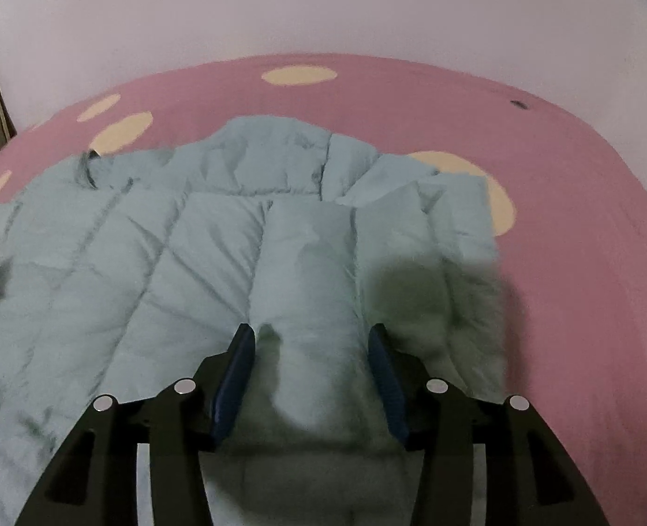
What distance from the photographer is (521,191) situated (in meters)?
0.22

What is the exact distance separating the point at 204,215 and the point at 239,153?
0.07 m

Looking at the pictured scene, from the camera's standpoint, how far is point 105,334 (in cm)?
11.5

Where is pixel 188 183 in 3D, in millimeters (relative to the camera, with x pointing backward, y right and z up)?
(-186, -97, 57)

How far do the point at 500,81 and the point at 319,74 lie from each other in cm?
40.7

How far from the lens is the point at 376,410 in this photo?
97 millimetres

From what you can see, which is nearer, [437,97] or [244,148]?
[244,148]

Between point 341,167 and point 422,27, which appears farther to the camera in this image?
point 422,27

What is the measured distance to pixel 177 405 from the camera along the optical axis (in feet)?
0.21

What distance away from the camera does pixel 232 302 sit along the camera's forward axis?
13.2 cm

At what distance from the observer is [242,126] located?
0.22 m

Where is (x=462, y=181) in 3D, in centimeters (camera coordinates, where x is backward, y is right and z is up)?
(-15.9, 8.6, 5.0)

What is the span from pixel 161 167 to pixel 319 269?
0.17m

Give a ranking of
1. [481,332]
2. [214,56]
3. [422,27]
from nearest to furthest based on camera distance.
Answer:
1. [481,332]
2. [422,27]
3. [214,56]

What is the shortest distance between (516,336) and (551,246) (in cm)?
9.8

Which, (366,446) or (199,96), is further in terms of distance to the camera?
(199,96)

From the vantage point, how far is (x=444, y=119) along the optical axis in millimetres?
286

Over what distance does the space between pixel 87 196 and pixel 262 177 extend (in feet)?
0.55

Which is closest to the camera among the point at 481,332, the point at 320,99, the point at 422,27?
the point at 481,332

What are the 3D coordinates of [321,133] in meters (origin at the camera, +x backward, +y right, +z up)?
(-0.210, -0.001, 0.101)

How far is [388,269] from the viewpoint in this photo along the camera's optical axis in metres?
0.13

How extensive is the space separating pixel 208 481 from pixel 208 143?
0.23 metres

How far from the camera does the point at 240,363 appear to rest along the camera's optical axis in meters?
0.09
